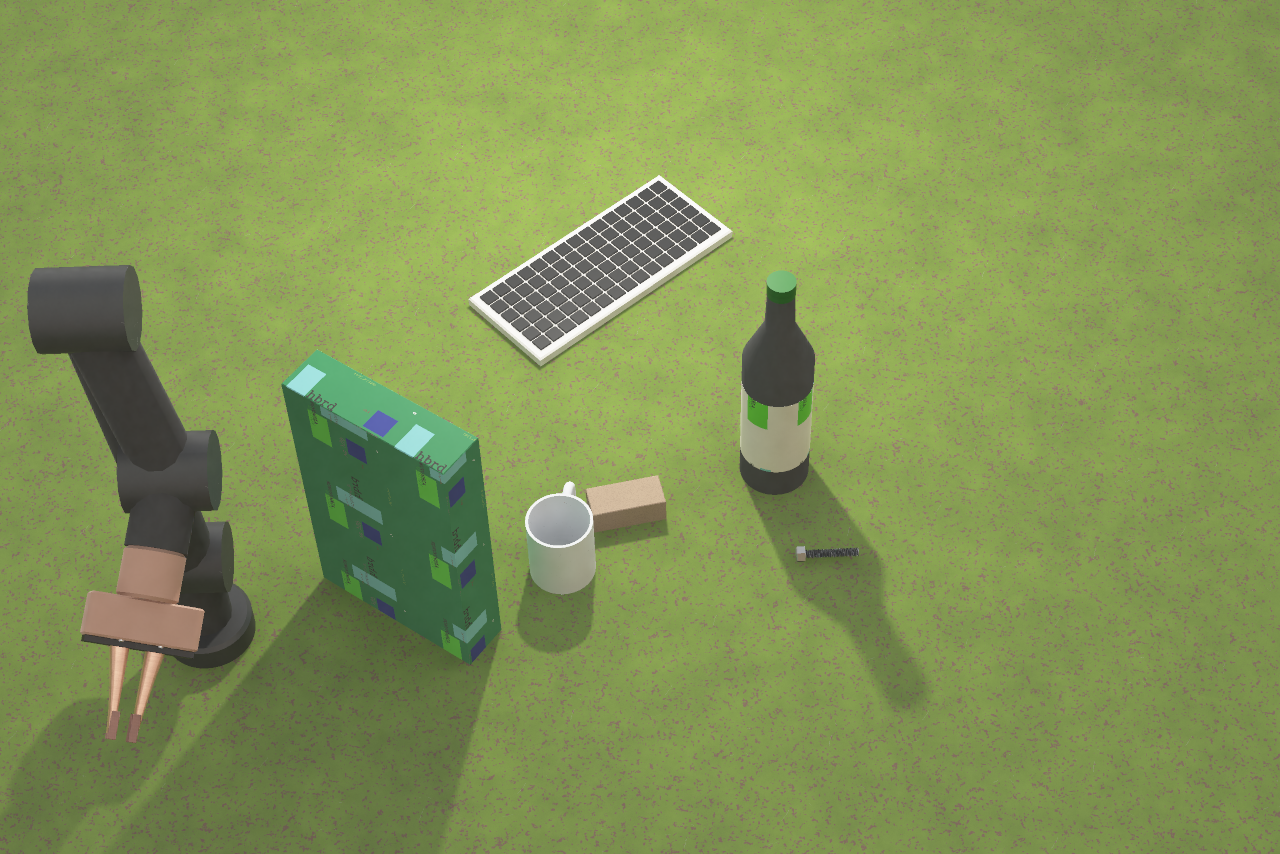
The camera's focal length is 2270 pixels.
- How far from the bottle located at x=777, y=395 is point x=746, y=481? Tell me briefly.
- Roughly 17 centimetres in a straight line.
- How far from point x=495, y=500 is the bolt located at x=824, y=552? Tell me briefly.
- Roughly 36 centimetres in a straight line.
- How far from the box located at x=395, y=504 is the mug located at x=561, y=542? Tell me briefly.
- Roughly 29 centimetres in a straight line.
- How far from point x=932, y=405 is point x=384, y=489? Tell me briefly.
- Roughly 69 centimetres in a straight line.
- How far from point x=507, y=264 is point x=486, y=634? Tell me briefly.
- Roughly 54 centimetres in a straight line.
- Estimate how far from the lens point x=384, y=489 is. Tell me briefly.
- 220 centimetres or so.
- What's the camera's distance to the box located at x=395, y=504? Tell me briefly.
- 220 centimetres.
